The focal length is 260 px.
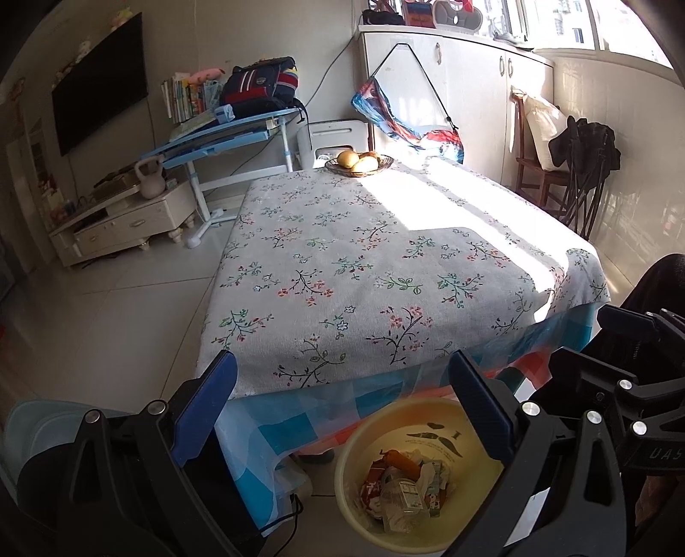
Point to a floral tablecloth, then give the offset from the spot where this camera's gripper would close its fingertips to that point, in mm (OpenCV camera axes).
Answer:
(342, 274), offset (2, -39, 128)

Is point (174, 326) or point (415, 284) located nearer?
point (415, 284)

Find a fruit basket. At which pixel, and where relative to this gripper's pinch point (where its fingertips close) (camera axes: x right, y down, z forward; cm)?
(358, 161), offset (3.5, -27.0, 36.8)

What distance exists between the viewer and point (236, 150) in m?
1.359

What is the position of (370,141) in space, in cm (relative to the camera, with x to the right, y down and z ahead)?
(14.9, -69.7, 121.5)

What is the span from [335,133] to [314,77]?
41.6 centimetres

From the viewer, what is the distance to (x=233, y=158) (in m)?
1.388

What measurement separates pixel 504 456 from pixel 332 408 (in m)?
0.224

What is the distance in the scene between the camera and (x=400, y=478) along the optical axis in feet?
1.093

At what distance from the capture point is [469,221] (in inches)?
12.71

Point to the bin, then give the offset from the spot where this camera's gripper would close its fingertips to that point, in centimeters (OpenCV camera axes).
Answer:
[422, 476], offset (13.8, 30.2, 21.1)

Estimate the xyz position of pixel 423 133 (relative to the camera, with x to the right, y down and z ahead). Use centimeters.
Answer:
(40.9, -72.3, 113.3)

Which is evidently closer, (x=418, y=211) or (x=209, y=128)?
(x=418, y=211)

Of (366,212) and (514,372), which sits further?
(514,372)

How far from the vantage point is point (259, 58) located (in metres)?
1.055

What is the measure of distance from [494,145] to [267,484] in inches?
65.65

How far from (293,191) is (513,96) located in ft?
4.729

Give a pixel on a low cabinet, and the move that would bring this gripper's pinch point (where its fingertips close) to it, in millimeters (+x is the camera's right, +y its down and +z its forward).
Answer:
[124,218], offset (-1330, -400, 1059)

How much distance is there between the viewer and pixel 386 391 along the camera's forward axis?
0.266m

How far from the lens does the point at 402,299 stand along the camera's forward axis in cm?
22.0

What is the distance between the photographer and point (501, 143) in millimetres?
1168
